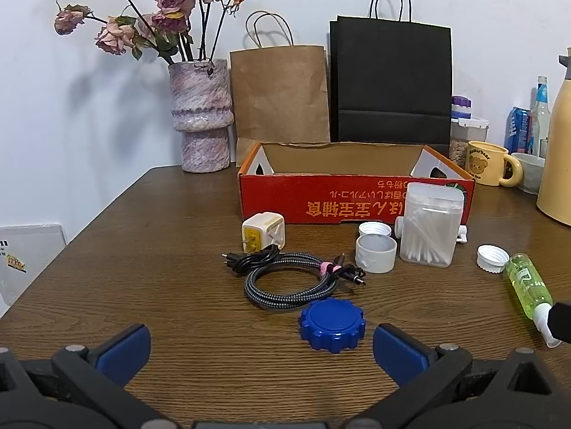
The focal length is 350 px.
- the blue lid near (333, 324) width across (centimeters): 5
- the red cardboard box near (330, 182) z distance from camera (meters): 0.44
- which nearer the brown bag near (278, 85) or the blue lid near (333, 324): blue lid
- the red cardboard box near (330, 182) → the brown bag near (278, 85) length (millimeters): 364
